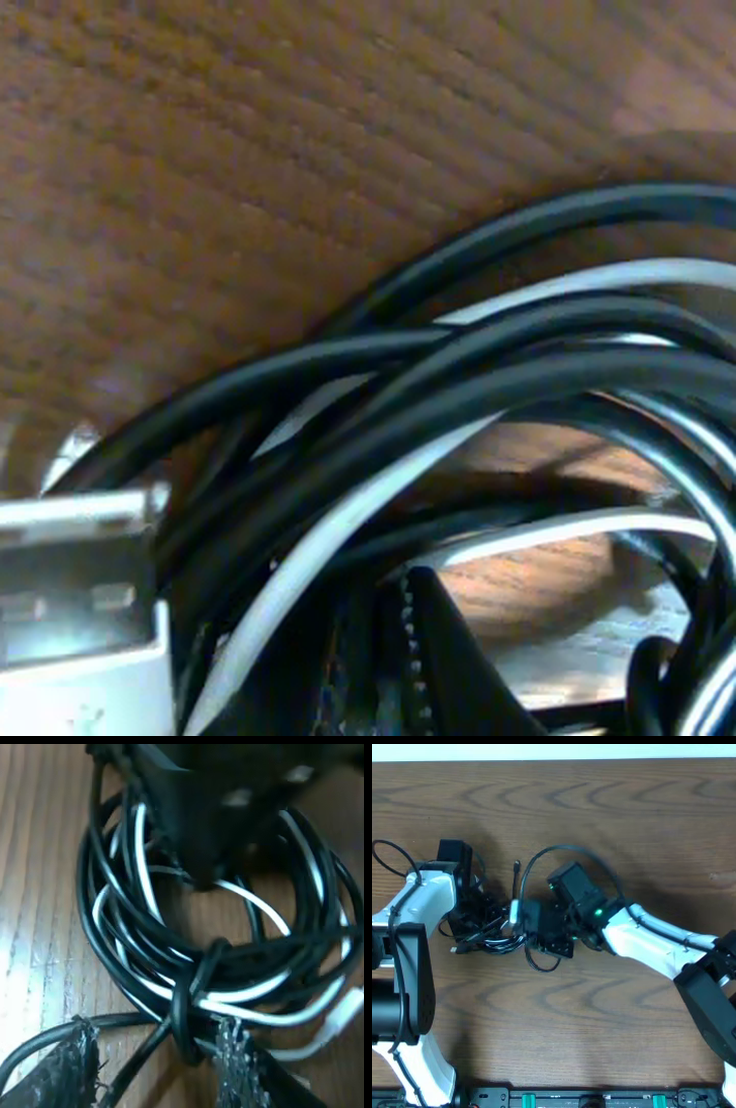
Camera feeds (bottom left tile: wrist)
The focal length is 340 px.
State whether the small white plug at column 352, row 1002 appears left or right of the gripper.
right
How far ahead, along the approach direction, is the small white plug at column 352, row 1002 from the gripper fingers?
0.041 metres
